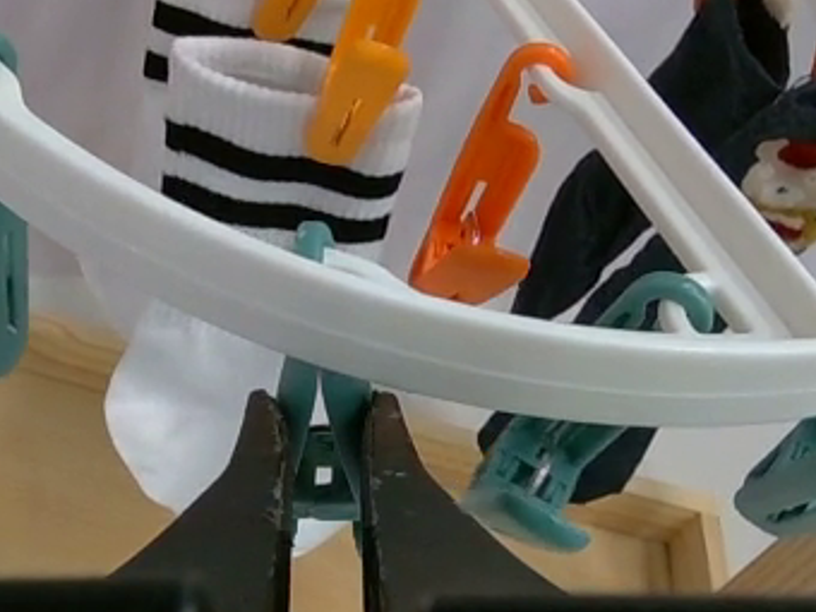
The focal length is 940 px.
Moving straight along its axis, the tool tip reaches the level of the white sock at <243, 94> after 119 mm.
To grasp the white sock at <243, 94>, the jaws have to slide left.
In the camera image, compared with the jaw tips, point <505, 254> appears higher.
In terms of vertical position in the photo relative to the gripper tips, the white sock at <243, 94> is further up.
